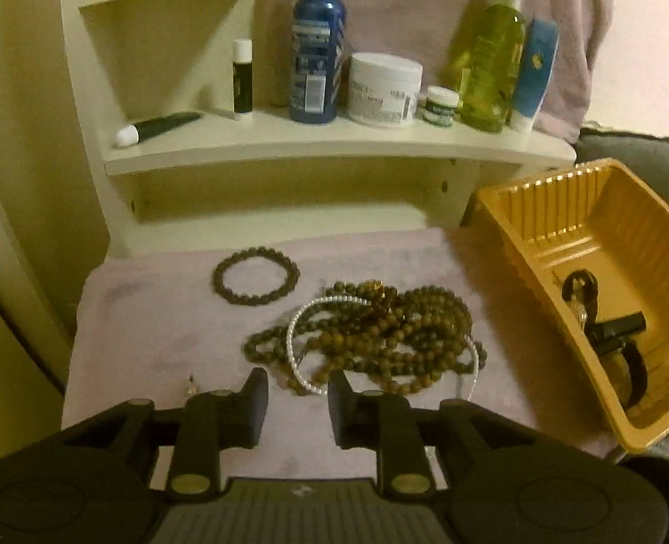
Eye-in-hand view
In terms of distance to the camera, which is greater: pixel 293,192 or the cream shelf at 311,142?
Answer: pixel 293,192
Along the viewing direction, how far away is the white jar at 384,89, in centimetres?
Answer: 28.1 cm
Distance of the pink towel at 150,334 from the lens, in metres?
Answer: 0.237 m
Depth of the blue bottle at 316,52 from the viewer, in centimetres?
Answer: 25.3 cm
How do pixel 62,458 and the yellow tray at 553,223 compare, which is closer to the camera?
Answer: pixel 62,458
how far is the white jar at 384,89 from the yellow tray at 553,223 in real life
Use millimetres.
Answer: 233 mm
